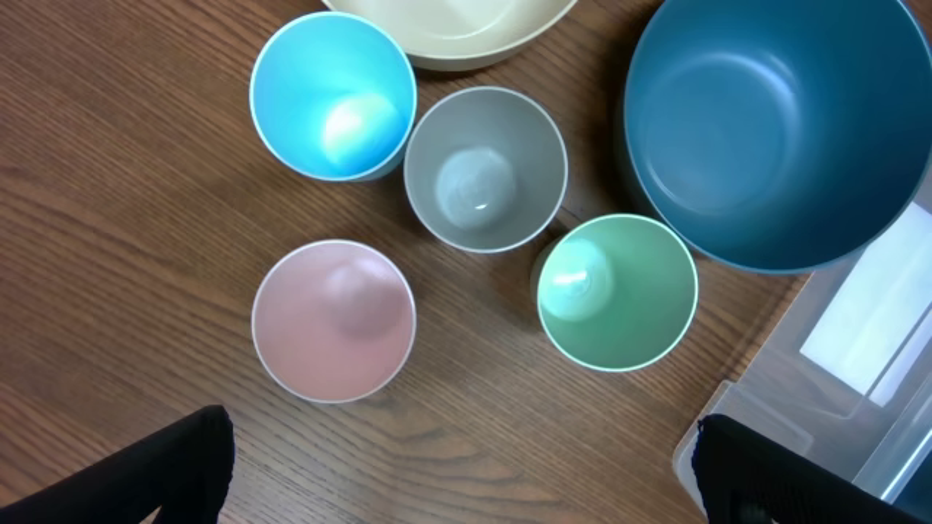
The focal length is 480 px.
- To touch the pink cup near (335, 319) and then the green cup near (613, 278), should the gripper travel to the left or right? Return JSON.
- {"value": "right"}
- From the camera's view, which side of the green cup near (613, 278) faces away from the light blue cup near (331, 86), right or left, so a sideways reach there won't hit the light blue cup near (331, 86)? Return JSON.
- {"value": "right"}
